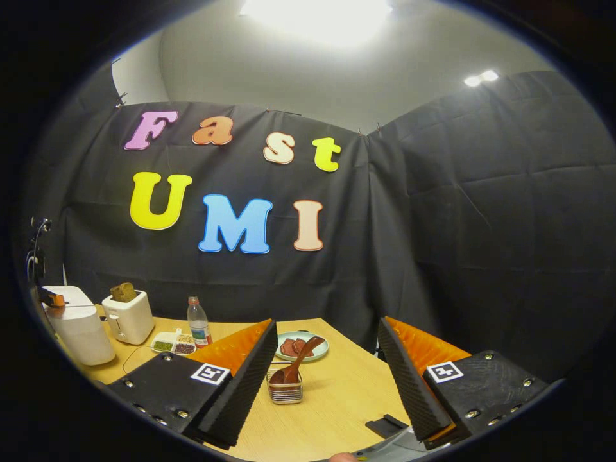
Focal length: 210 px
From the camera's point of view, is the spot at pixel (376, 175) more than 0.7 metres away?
Yes
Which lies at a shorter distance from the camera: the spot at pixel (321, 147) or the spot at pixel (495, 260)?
The spot at pixel (495, 260)
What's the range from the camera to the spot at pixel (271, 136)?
1.081 metres
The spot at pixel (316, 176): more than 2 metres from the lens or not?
No
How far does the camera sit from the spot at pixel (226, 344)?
0.099 metres
